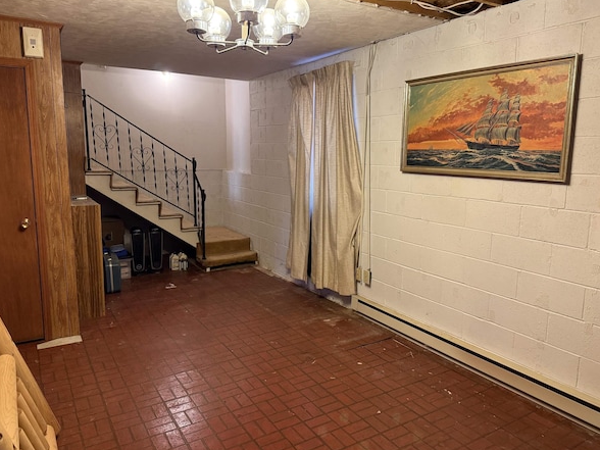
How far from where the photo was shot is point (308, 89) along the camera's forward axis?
4.48 meters

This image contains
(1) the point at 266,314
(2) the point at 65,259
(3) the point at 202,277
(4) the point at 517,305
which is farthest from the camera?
(3) the point at 202,277

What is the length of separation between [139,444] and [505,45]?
10.7ft

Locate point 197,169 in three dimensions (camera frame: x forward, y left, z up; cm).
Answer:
(700, 168, 91)

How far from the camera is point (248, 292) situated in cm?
489

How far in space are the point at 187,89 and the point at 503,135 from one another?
17.6ft

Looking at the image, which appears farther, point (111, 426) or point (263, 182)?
point (263, 182)

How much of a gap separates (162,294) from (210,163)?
290cm

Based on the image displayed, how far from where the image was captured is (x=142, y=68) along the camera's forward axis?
507 cm

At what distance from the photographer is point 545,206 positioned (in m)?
2.57

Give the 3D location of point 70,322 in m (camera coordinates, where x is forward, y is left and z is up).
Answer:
(3.63, 1.93, -0.82)

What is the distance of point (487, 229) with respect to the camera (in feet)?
9.64

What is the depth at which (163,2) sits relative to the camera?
2.73 metres

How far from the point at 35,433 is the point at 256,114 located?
467cm

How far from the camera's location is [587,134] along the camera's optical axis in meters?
2.34

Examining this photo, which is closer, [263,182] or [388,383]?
[388,383]

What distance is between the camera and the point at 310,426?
8.23ft

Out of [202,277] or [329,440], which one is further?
[202,277]

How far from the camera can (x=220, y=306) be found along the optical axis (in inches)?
174

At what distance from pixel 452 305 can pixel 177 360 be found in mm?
2148

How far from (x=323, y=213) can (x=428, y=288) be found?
1.36 m

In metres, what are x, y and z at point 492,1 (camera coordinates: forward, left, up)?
(2.65, -1.22, 1.42)

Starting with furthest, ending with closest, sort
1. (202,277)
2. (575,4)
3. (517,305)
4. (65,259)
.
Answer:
(202,277) > (65,259) > (517,305) > (575,4)
